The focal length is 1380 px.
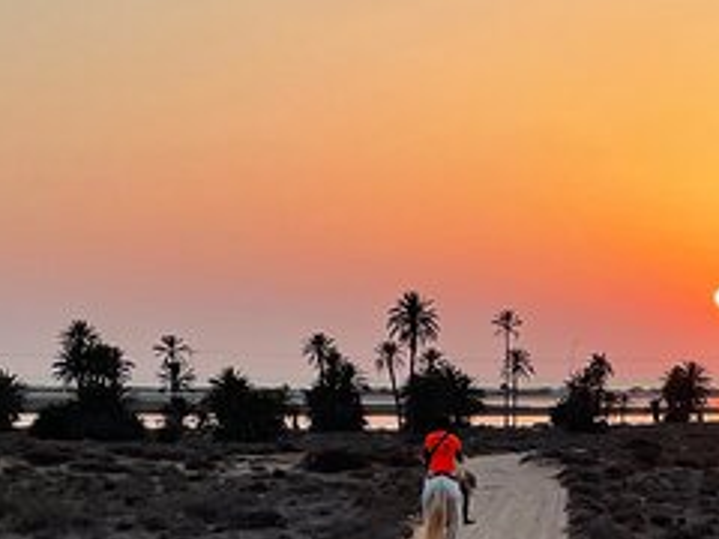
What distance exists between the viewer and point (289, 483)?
59.3 metres

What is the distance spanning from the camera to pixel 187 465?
7382cm

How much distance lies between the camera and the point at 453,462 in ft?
82.3

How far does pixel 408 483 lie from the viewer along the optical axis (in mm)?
56529

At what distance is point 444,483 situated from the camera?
80.3 feet

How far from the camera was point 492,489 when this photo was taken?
55368mm

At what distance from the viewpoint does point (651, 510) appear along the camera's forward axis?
152 feet

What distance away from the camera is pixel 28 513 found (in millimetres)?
41744

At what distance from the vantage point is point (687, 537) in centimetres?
3716
